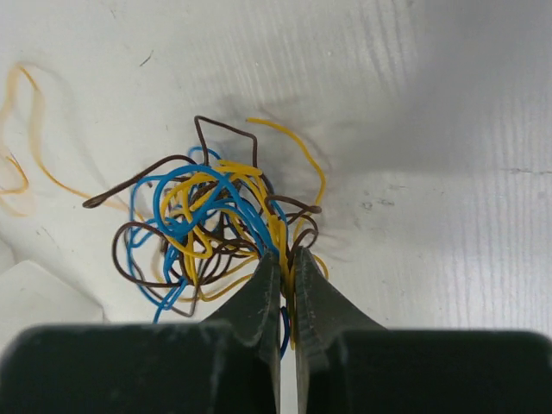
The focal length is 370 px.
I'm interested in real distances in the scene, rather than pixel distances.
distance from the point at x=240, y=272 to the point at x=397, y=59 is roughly 15.3 cm
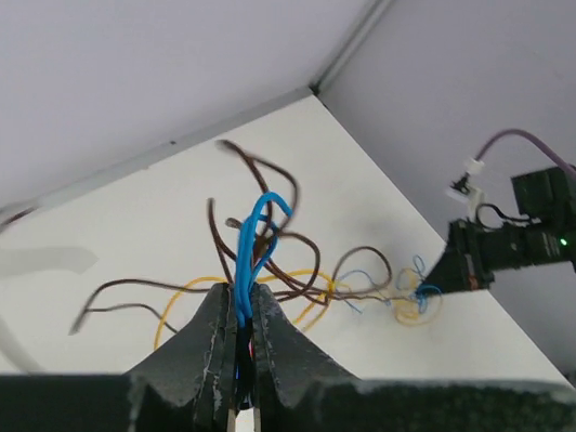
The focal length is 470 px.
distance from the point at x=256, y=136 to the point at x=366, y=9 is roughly 28.8 cm
